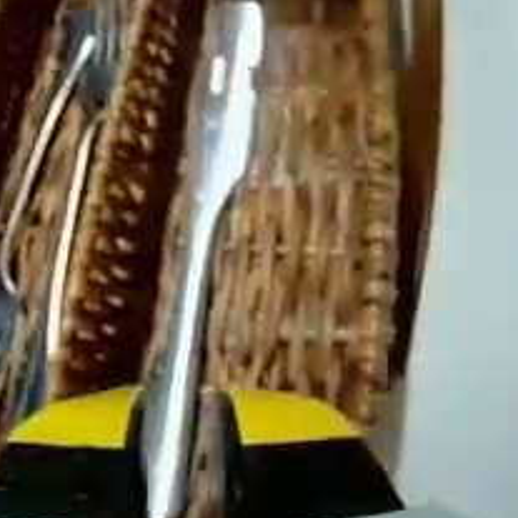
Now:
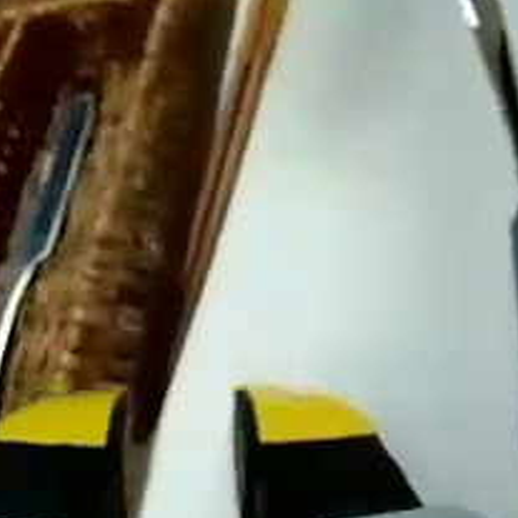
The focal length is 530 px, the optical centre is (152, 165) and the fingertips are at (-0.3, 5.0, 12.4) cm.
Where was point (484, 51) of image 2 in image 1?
out of view
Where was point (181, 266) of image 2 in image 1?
[410, 180]
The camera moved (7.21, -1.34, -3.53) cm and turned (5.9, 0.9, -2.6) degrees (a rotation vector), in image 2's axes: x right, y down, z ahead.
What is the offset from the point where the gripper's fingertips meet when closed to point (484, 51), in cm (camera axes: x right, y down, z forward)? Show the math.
Same point in image 1: out of view, so can't triangulate
Depth by eye ≈ 20.0 cm
Right of the camera ≈ 14.9 cm
Down from the camera ≈ -5.1 cm
From the fingertips = (right, down, depth) − fingertips = (14.9, -5.1, 20.0) − (-0.3, 5.0, 12.4) = (15.2, -10.1, 7.6) cm
Would the fingertips close on that exact spot? no
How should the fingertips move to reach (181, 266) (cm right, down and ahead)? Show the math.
Same point in image 1: (410, 180)
Lens distortion: too large to triangulate
Depth by eye ≈ 19.9 cm
Right of the camera = (x − centre x) × depth / focal length = (181 − 152) × 19.9 / 530 = 1.1 cm
Down from the camera = (y − centre y) × depth / focal length = (266 − 165) × 19.9 / 530 = 3.8 cm
From the fingertips = (right, down, depth) − fingertips = (1.1, 3.8, 19.9) − (-0.3, 5.0, 12.4) = (1.4, -1.2, 7.5) cm
Would the fingertips close on that exact spot? no
